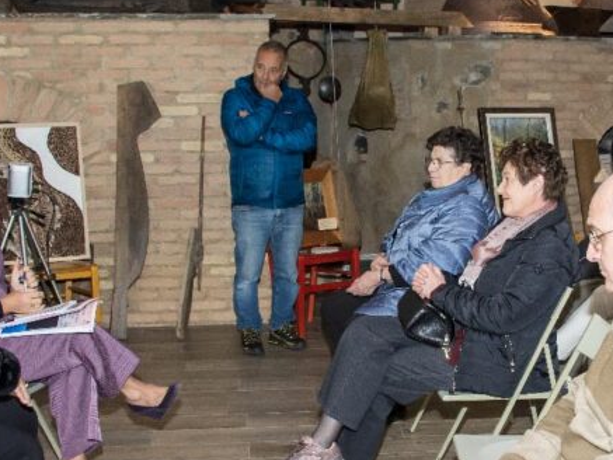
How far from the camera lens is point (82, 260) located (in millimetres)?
6764

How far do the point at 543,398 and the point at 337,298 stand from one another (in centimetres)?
97

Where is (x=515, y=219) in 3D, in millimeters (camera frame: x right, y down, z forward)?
(709, -37, 3935)

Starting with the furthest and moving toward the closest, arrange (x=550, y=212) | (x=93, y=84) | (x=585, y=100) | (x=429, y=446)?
1. (x=585, y=100)
2. (x=93, y=84)
3. (x=429, y=446)
4. (x=550, y=212)

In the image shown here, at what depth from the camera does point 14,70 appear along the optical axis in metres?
6.88

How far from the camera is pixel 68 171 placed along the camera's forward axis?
22.5 feet

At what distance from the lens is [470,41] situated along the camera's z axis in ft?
26.4

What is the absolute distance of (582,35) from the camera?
339 inches

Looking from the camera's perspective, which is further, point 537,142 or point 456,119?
point 456,119

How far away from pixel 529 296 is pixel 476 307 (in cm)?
18

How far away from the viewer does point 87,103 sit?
691 cm

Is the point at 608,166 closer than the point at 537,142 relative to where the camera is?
No

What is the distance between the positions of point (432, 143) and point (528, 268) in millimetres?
810

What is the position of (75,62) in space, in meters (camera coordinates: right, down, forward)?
(-1.31, -0.95, 6.90)

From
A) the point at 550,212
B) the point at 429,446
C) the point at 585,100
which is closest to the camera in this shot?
the point at 550,212

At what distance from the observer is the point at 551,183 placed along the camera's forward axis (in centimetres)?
382

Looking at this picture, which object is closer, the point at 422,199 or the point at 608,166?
the point at 422,199

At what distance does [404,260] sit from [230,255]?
2.94m

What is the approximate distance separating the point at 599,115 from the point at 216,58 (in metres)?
2.90

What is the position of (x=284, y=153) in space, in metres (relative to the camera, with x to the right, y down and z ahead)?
(-0.12, -0.41, 6.35)

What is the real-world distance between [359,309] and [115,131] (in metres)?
3.11

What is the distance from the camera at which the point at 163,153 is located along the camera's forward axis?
22.7ft

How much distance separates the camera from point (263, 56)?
20.4 ft
